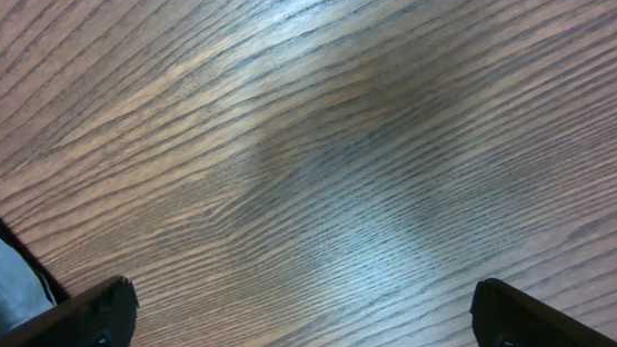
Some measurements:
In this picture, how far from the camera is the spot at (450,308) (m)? 0.209 metres
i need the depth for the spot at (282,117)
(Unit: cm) 17.9 centimetres
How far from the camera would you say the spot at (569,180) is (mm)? 174 millimetres
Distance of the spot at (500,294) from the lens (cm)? 8.4 centimetres
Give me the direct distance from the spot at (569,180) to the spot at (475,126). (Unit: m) 0.054 metres
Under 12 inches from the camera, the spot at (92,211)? Yes
